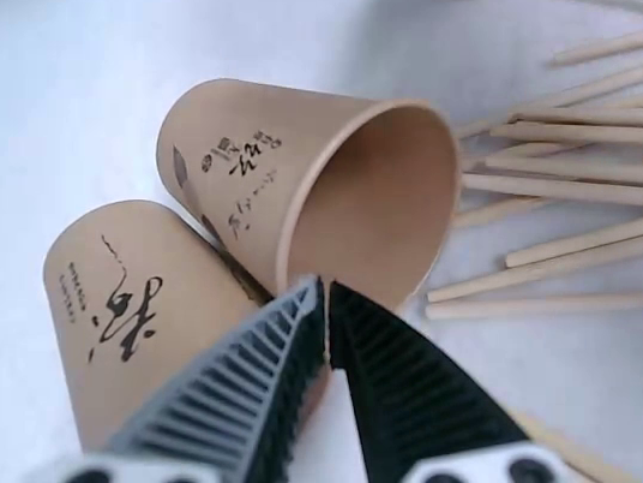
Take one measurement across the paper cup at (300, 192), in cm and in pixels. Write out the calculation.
Actual span ≈ 9.9 cm
Opposite edges: (161, 177), (453, 210)
Apparent span = √((453 − 161)² + (210 − 177)²) = 294 px
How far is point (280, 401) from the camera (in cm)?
9.2
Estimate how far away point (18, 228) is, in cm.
27.7
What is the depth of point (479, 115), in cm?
21.0
